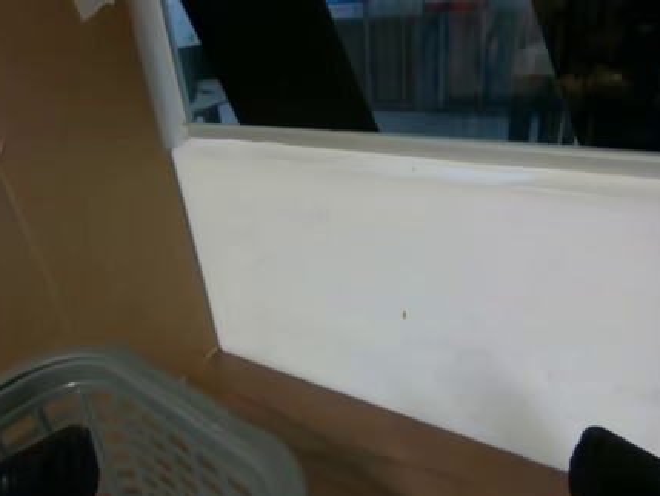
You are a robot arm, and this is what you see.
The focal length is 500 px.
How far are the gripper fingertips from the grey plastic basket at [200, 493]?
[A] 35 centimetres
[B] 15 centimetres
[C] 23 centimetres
[A] 35 centimetres
